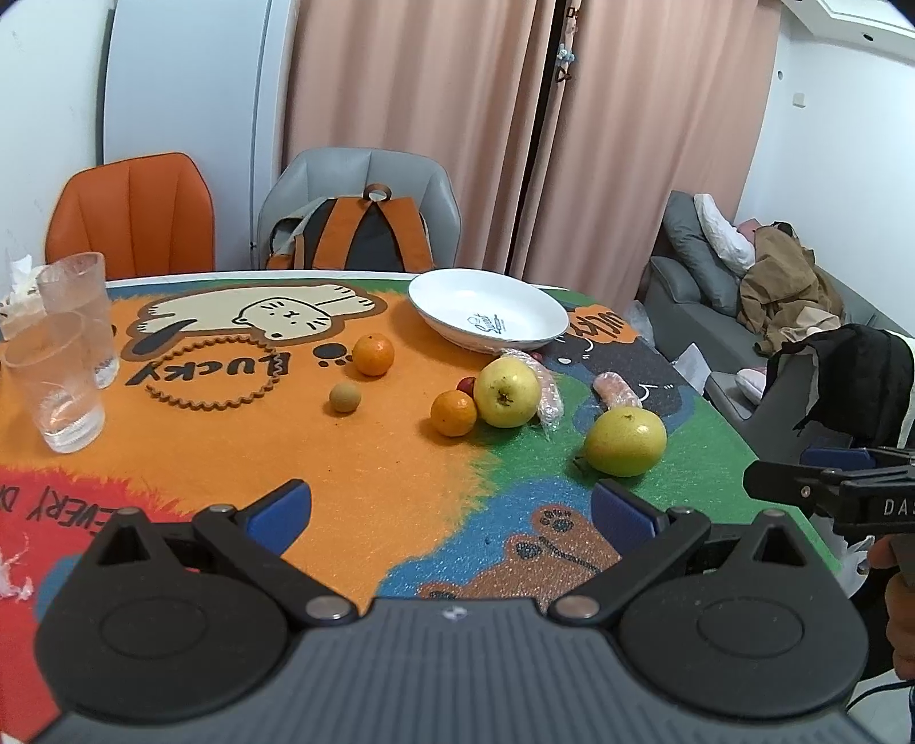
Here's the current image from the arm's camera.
Of the two objects, the small orange at column 452, row 414 and the round yellow pear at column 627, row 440, the one with the shorter real length is the small orange.
Left/right direction to push the small orange at column 452, row 414 to the round yellow pear: right.
